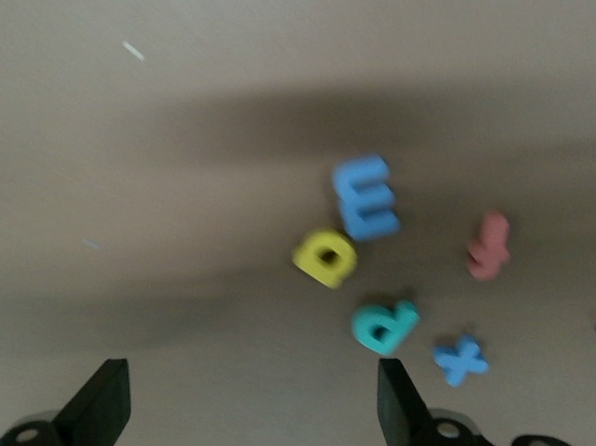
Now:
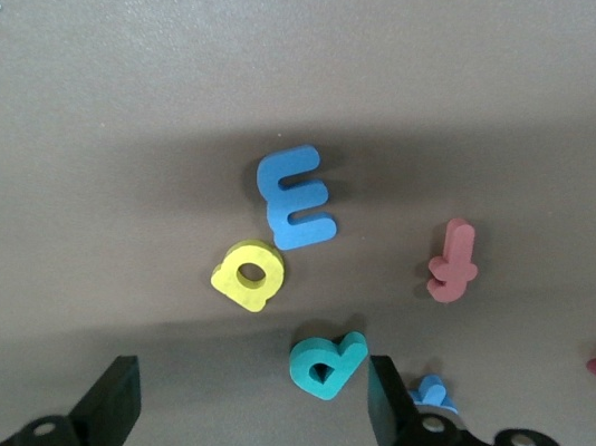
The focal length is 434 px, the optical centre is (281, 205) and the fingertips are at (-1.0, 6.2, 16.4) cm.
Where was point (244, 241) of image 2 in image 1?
[322, 228]
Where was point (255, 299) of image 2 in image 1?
[330, 277]
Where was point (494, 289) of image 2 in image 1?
[522, 268]
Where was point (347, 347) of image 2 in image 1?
[401, 313]
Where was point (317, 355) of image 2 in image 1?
[375, 318]
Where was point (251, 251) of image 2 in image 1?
[328, 238]
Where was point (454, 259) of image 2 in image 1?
[490, 245]
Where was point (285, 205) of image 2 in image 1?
[356, 203]
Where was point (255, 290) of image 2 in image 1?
[330, 270]
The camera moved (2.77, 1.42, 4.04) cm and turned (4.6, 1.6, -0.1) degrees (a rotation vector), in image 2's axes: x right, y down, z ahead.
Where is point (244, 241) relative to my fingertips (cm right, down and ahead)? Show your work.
Match in image 1: (322, 228)
Lens distortion: small
Corrected for the turn = (322, 228) rotated by (-4.6, -1.6, 0.1) degrees = (310, 263)
Shift in x = 310 − 244 = 66 px
Pixels from centre = 310 − 281 = 29 px
Depth = (focal length × move right − pixels from centre × move ahead) ÷ shift = (434 × 2.77 − 29 × 4.04) ÷ 66 = (1202.18 − 117.16) ÷ 66 = 1085.02 ÷ 66 = 16.4 cm
Right of the camera = (x − centre x) × depth ÷ focal length = (244 − 281) × 16.4 ÷ 434 = -1.4 cm
Down from the camera = (y − centre y) × depth ÷ focal length = (241 − 205) × 16.4 ÷ 434 = 1.4 cm
Offset = (right, down, depth) − fingertips = (-1.4, 1.4, 16.4) − (-1.0, 6.2, 16.4) = (-0.4, -4.8, 0.0) cm
Would closing now pinch that exact spot? no
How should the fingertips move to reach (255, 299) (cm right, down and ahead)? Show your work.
Match in image 1: (330, 277)
Lens distortion: small
Corrected for the turn = (330, 277) rotated by (-4.6, -1.6, 0.1) degrees = (318, 313)
Shift in x = 318 − 255 = 63 px
Pixels from centre = 318 − 281 = 37 px
Depth = (focal length × move right − pixels from centre × move ahead) ÷ shift = (434 × 2.77 − 37 × 4.04) ÷ 63 = (1202.18 − 149.48) ÷ 63 = 1052.7 ÷ 63 = 16.7 cm
Right of the camera = (x − centre x) × depth ÷ focal length = (255 − 281) × 16.7 ÷ 434 = -1.0 cm
Down from the camera = (y − centre y) × depth ÷ focal length = (299 − 205) × 16.7 ÷ 434 = 3.6 cm
Offset = (right, down, depth) − fingertips = (-1.0, 3.6, 16.7) − (-1.0, 6.2, 16.4) = (0.0, -2.6, 0.3) cm
Would closing now pinch that exact spot? no
